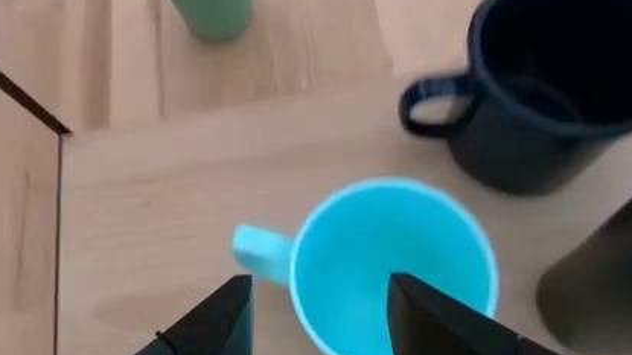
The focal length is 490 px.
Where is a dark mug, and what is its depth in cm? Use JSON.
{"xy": [582, 61], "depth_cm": 29.0}
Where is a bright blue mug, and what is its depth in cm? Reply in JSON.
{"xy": [389, 227], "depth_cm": 24.6}
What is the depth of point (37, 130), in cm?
41.7
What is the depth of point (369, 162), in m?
0.32
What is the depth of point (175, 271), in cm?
31.3
